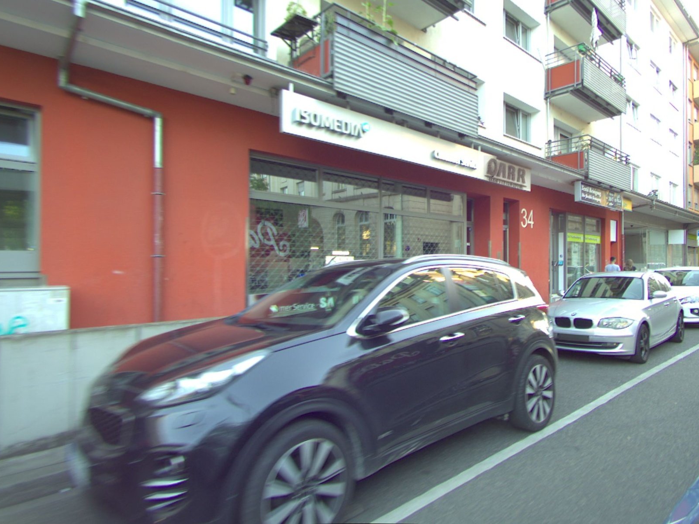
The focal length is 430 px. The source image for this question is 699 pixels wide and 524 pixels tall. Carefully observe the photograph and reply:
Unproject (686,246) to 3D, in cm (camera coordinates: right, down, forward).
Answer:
(2133, -92, 2656)

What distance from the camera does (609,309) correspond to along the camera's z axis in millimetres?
6726

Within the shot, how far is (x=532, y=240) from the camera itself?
13584 mm

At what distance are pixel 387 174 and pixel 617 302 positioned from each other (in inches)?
200

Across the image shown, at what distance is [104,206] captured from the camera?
19.7ft

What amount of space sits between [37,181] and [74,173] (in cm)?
41

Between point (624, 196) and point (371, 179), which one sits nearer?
point (371, 179)

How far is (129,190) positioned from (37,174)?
1.03 metres

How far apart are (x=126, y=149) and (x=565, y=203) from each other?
46.2 ft

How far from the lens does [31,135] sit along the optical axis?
565cm

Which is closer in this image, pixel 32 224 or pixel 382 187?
pixel 32 224

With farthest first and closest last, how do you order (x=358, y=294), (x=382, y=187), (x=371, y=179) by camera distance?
(x=371, y=179) → (x=382, y=187) → (x=358, y=294)

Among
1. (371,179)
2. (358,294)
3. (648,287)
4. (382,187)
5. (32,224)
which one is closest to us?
(358,294)

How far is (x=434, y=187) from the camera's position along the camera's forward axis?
1060cm

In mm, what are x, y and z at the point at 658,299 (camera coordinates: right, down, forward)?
(5403, 626, 7355)

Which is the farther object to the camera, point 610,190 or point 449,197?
point 610,190

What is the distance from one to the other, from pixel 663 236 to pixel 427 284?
27.1 m

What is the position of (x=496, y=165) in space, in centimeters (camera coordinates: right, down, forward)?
(344, -216, 994)

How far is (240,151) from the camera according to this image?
723 cm

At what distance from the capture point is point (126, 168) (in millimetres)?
6168

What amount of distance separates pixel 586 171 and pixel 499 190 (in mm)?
3211

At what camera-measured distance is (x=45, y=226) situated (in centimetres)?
560

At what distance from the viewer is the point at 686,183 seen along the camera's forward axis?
26.7 m
